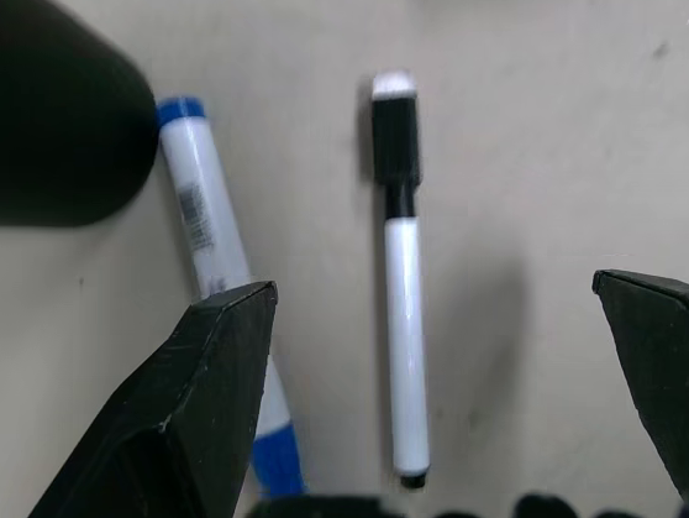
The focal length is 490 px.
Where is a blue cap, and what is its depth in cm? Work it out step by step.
Location: (182, 106)
Endpoints: (156, 114), (201, 104)
Span in the image = sqrt((201 - 156)^2 + (114 - 104)^2) = 46 px
Actual span ≈ 1.3 cm
Distance from the camera = focal length * actual span / span in the image = 490 * 1.3 / 46 = 13.8 cm
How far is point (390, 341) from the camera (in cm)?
13.3
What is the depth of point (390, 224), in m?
0.131
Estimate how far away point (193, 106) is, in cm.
13.7
